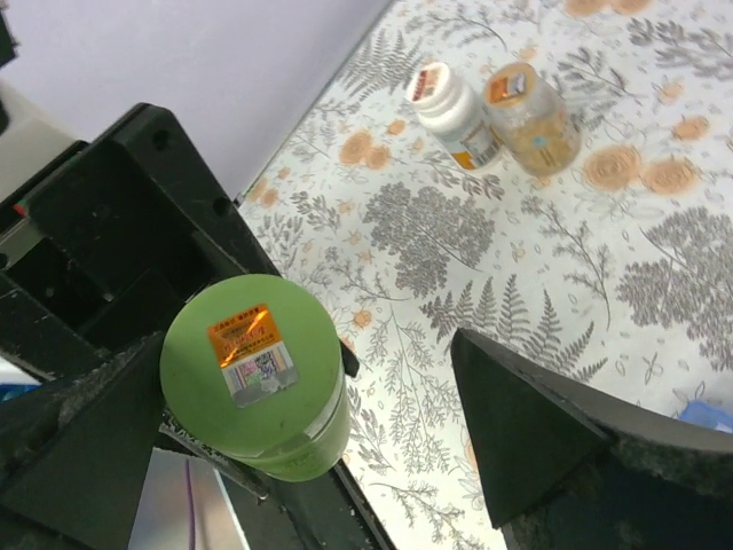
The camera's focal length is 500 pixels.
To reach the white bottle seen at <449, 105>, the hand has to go right.
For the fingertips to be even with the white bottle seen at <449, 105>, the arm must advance 279mm.
